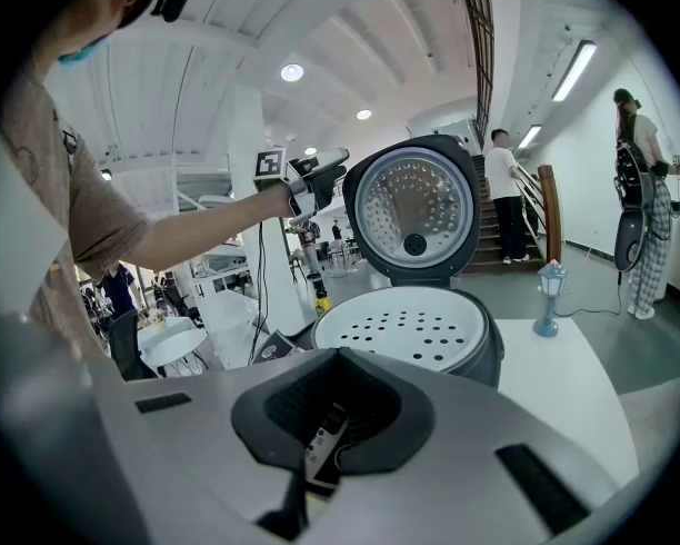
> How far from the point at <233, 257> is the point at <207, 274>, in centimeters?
Approximately 25.5 centimeters.
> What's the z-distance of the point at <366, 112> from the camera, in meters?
The depth is 4.364 meters.
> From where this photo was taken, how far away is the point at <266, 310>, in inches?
Looks like 50.4 inches.
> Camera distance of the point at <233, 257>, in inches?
It's roughly 49.9 inches from the lens.
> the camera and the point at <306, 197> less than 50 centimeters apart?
Yes
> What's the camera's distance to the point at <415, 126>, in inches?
197.0 inches or so.
